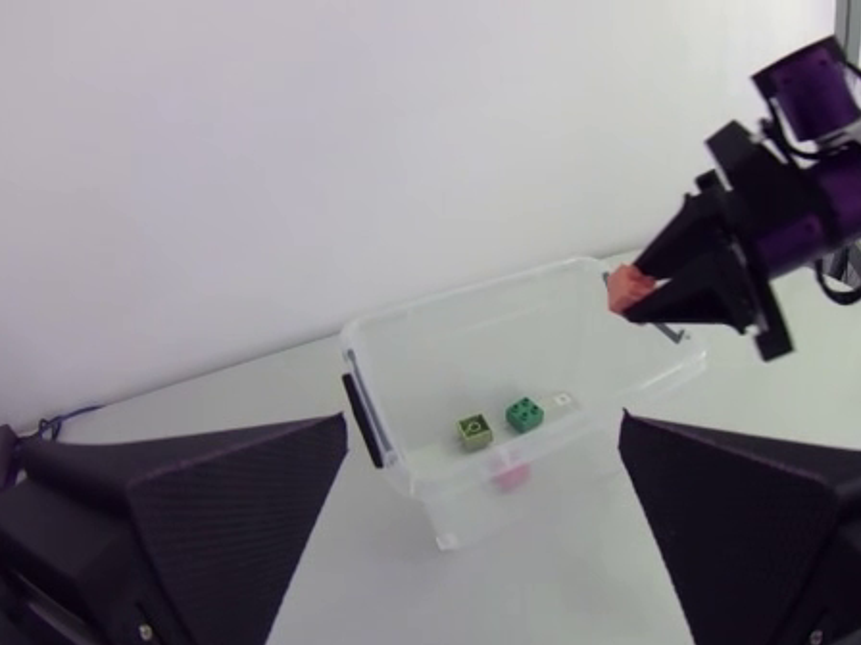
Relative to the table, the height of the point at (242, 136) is 32.2 centimetres.
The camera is 40.6 centimetres above the table.
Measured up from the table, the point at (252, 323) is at 5.2 centimetres.
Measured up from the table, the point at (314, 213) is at 19.5 centimetres.
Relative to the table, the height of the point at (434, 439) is 0.0 centimetres.
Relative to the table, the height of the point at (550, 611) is 0.0 centimetres.
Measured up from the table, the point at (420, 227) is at 13.4 centimetres.
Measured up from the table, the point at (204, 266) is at 16.4 centimetres.
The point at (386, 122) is 30.1 centimetres above the table.
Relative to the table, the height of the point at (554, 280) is 16.2 centimetres.
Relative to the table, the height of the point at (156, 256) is 20.1 centimetres.
